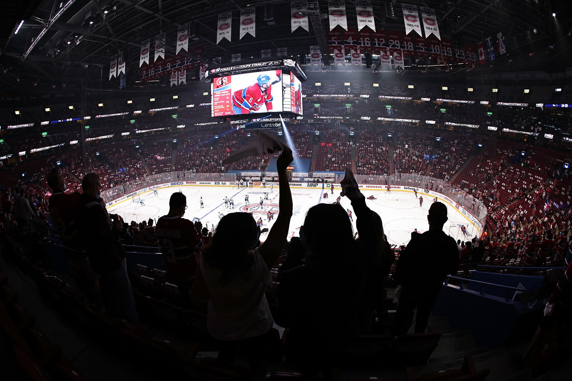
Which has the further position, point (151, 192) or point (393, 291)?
point (151, 192)

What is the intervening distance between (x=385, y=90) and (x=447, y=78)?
31.7 ft

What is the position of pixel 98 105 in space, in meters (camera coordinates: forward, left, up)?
(49.03, 33.48, 15.27)

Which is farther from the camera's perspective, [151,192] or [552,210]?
[151,192]

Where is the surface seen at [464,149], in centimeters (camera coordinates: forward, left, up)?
(3569, -2319, 530)

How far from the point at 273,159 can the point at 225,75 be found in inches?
690

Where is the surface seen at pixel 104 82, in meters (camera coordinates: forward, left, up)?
(40.69, 26.94, 16.06)

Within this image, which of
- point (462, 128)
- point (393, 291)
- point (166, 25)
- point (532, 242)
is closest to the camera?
point (393, 291)

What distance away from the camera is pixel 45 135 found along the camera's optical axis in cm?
4019

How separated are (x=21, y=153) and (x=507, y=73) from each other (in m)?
62.5

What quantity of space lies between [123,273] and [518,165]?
113 ft

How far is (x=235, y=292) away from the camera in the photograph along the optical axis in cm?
169

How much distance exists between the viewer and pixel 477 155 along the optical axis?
32906 millimetres

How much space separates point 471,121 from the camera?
38.9 meters

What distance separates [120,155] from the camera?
4422 centimetres

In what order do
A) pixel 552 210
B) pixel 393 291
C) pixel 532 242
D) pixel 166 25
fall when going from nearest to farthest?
pixel 393 291 < pixel 532 242 < pixel 552 210 < pixel 166 25

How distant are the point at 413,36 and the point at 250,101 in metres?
13.2

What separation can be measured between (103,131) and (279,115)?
130 feet

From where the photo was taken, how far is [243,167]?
133 feet

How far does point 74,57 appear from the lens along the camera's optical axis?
88.6ft

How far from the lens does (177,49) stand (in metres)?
16.8

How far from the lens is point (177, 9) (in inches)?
739
